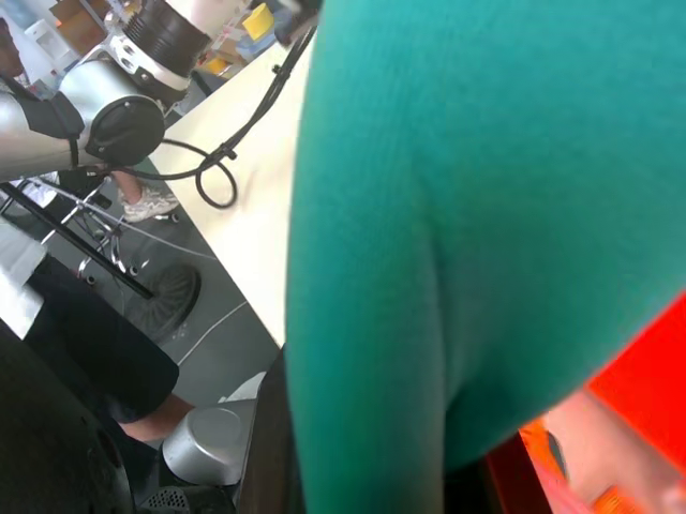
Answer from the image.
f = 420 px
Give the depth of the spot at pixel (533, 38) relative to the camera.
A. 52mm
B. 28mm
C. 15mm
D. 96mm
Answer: A. 52mm
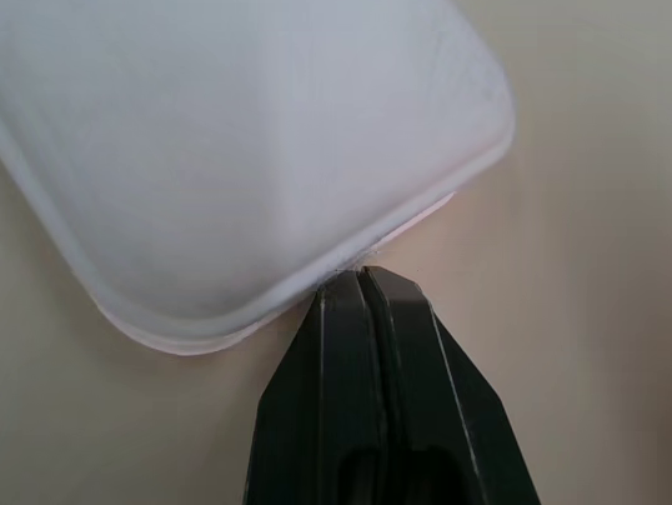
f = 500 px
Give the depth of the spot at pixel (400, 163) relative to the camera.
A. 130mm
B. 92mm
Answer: B. 92mm
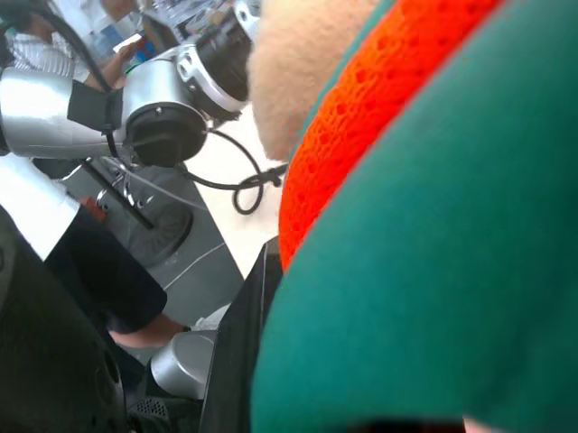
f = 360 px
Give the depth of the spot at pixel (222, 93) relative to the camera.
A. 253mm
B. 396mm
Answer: A. 253mm
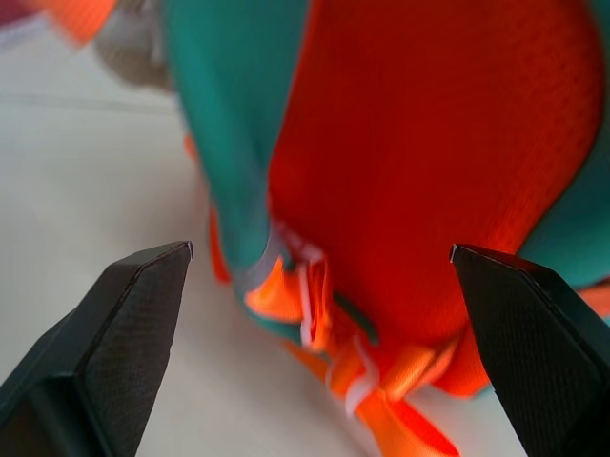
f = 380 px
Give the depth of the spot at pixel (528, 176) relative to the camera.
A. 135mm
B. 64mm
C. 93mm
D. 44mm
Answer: C. 93mm
